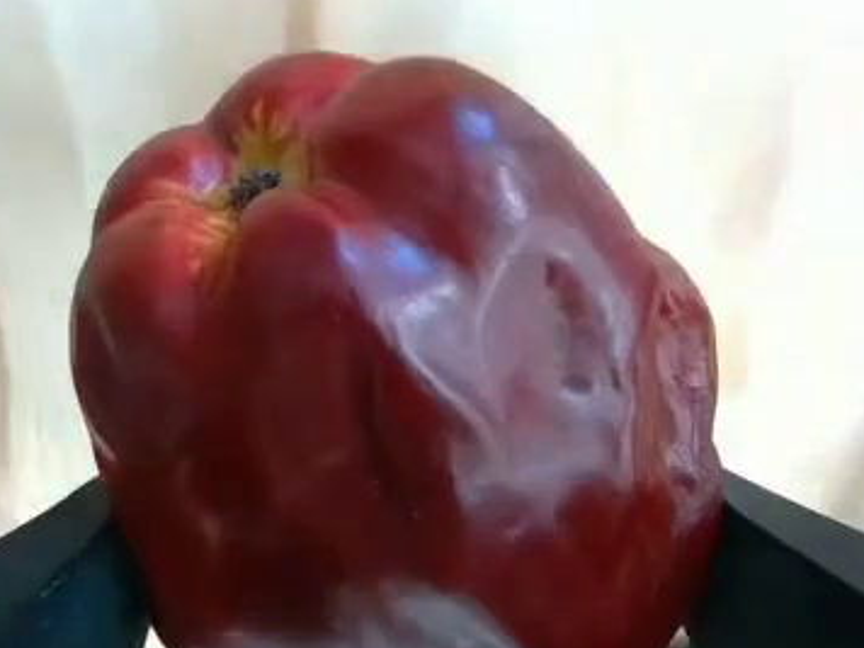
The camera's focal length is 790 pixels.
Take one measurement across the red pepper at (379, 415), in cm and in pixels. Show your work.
True span ~ 6.3 cm
Edge pixels: (81, 401), (709, 431)
Span in the image = sqrt((709 - 81)**2 + (431 - 401)**2) = 629 px
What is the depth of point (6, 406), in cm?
16.0
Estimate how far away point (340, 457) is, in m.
0.07
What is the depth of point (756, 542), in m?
0.08
